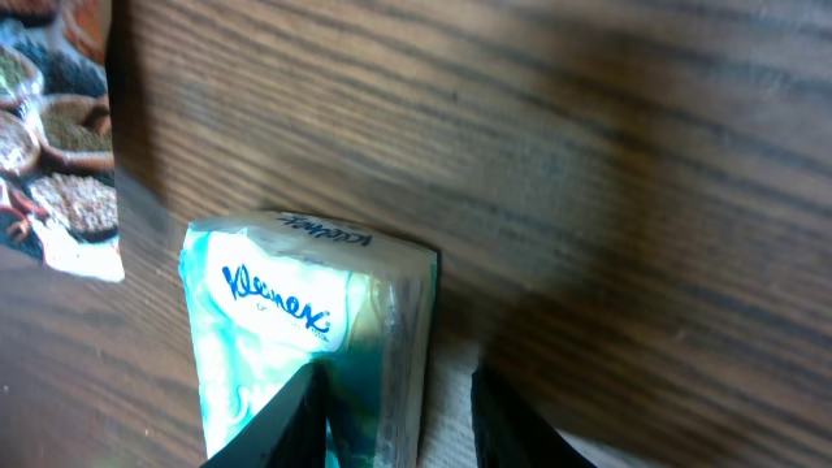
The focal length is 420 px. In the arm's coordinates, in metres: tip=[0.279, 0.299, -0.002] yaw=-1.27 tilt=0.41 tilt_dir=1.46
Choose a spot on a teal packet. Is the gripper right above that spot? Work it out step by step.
Teal packet: at (310, 287)
Where the gripper would land: (411, 387)
Gap right in the image ~ -0.019 m
Gap up in the image ~ 0.025 m
Image right, in the arm's axes = (cos(yaw), sin(yaw)) = (cos(-1.27), sin(-1.27)) = (0.296, -0.955)
Image up, in the arm's axes = (-sin(yaw), cos(yaw)) = (0.955, 0.296)
Move = gap right * image right + gap up * image up = -0.019 * (0.296, -0.955) + 0.025 * (0.955, 0.296) = (0.018, 0.026) m
New position = tip + move = (0.279, 0.299) + (0.018, 0.026) = (0.297, 0.325) m
Distance to move = sqrt(0.018**2 + 0.026**2) = 0.032 m
Lined up (within 0.02 m)? 0.032 >= 0.02, so no
